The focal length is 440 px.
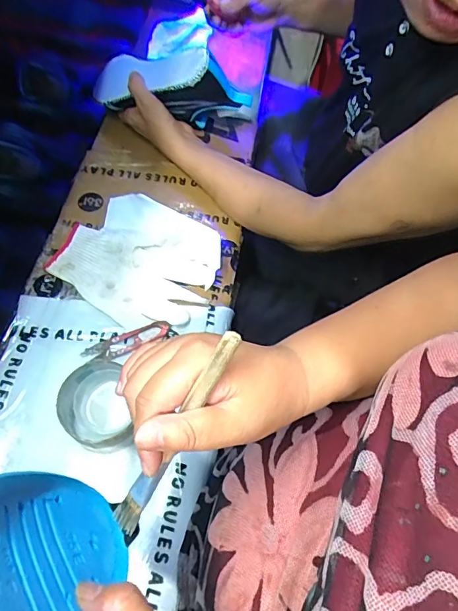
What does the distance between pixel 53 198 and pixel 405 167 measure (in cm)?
52.4

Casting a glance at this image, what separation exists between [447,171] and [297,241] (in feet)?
0.68

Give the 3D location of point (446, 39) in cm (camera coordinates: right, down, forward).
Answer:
(17.2, -21.1, 34.6)

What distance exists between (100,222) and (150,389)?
406 mm

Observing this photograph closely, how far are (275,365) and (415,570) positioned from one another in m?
0.13

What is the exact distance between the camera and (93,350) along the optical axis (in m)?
0.50

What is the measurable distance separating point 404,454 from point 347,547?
51 millimetres

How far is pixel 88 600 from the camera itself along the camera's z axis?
220 millimetres

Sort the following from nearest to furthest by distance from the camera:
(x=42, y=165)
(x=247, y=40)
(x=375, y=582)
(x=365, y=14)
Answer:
(x=375, y=582) < (x=365, y=14) < (x=42, y=165) < (x=247, y=40)

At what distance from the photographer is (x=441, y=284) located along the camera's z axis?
0.34m

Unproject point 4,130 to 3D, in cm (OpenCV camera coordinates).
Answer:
(-35.3, -27.5, 68.5)

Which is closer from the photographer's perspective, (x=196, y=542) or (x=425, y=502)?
(x=425, y=502)

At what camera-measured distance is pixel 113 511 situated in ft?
0.95

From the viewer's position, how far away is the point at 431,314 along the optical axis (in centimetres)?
32.2

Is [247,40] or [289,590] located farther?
[247,40]

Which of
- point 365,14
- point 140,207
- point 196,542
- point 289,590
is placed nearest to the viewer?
point 289,590

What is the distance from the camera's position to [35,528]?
0.754 ft

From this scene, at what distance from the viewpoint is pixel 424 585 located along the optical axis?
0.17 metres

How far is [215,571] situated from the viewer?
12.11 inches

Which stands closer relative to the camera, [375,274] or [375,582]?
[375,582]

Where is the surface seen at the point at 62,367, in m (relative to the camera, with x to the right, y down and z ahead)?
(-0.188, 0.071, 0.494)

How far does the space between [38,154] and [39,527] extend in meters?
0.59

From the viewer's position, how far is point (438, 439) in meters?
0.20
